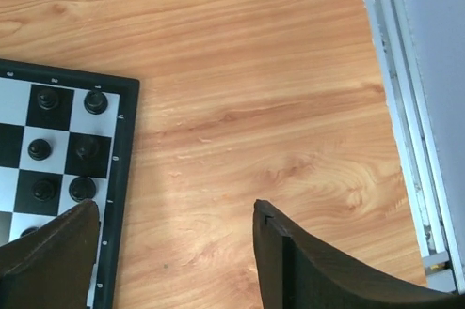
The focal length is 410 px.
How far sideways must you move the gripper to be aligned with the small black pawn at (38, 146) (centimetres)? Positive means right.
-10.3
Along the approach axis, how far is the small black pawn at (38, 146) ahead of the jaws (centimetres)?
11.0
